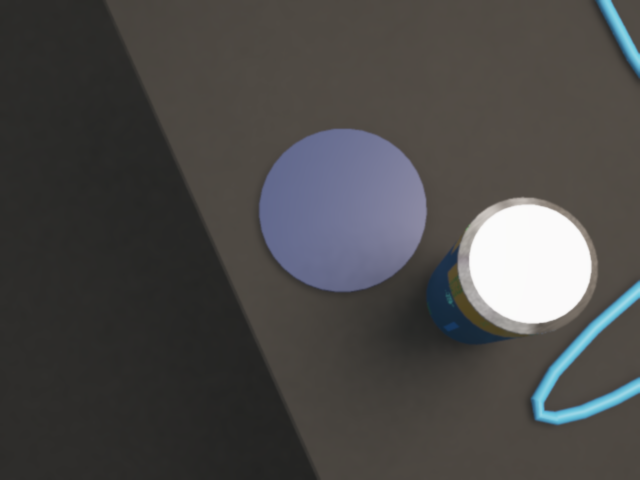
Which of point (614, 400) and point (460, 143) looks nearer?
point (614, 400)

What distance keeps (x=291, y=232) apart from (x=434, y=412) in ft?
0.43

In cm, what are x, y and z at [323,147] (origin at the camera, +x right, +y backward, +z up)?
(0.2, -40.7, 5.5)

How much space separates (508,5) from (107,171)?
812 millimetres

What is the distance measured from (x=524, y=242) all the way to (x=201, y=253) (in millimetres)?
841

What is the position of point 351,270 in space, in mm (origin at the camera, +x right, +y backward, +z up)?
(18, -393, -18)

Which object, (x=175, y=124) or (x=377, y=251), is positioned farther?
(x=175, y=124)

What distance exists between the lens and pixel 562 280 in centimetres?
25.7

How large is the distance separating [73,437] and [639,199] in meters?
0.89

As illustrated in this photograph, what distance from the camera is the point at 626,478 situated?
0.37m

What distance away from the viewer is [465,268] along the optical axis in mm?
261

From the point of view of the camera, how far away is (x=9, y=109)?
1121 mm

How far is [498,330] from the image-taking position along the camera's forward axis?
0.883ft

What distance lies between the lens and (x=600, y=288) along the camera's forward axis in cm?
38.7

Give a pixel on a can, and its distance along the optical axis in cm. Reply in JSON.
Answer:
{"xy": [513, 274], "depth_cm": 25.8}

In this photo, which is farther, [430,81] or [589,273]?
[430,81]

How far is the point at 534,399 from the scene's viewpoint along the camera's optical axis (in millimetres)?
372

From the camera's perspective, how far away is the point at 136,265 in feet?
3.48
